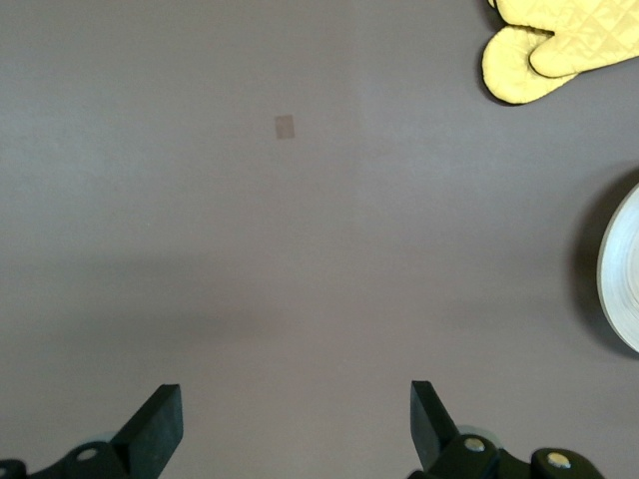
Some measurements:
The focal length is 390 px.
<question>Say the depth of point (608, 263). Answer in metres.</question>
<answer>0.503 metres</answer>
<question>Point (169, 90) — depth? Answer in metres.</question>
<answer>0.488 metres</answer>
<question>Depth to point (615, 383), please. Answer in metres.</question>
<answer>0.575 metres</answer>
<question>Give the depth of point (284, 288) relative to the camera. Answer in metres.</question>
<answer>0.528 metres</answer>
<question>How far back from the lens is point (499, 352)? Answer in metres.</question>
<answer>0.558 metres</answer>
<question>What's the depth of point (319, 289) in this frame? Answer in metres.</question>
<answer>0.531 metres</answer>
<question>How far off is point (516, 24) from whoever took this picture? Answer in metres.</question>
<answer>0.480 metres</answer>
